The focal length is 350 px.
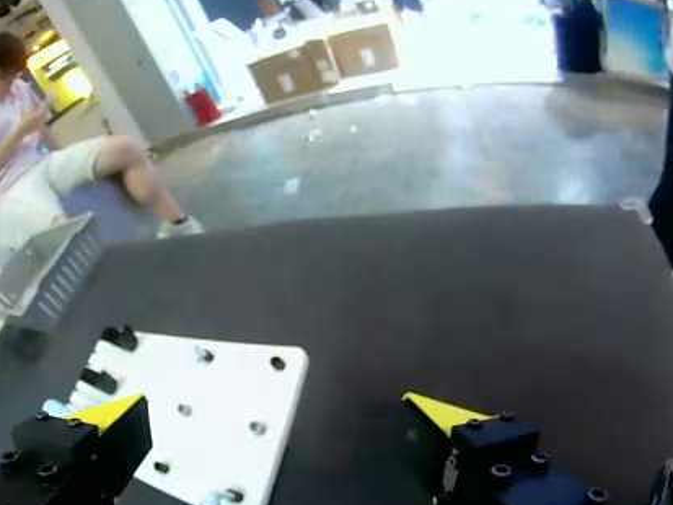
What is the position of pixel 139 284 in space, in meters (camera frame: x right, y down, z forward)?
(-0.288, 0.043, 0.447)

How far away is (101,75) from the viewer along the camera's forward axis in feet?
8.004

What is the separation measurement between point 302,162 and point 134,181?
3.854 feet

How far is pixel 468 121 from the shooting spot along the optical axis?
6.329ft

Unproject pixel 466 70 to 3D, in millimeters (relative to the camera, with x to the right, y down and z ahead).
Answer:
(1124, -1514, 2449)

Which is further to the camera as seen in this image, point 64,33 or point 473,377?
point 64,33

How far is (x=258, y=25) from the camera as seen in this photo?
308.9 centimetres

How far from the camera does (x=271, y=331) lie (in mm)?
326

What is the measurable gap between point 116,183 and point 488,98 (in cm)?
230.3

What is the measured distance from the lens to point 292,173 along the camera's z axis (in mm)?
2059

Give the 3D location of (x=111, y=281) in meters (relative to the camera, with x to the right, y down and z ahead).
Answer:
(-0.365, 0.041, 0.478)

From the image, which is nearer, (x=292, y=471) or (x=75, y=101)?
(x=292, y=471)

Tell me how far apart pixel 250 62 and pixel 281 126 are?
776 mm

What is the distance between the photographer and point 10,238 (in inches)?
28.08

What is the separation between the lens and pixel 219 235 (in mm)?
473

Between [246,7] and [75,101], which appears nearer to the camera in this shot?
[246,7]

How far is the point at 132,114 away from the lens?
9.306 ft

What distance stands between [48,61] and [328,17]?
4240mm

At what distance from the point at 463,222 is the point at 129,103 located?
138.65 inches

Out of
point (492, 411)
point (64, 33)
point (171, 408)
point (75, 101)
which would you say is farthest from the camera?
point (75, 101)

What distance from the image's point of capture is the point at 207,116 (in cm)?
321.3

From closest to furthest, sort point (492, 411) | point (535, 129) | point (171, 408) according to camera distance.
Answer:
point (492, 411) → point (171, 408) → point (535, 129)

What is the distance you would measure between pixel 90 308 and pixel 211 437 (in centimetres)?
35.3
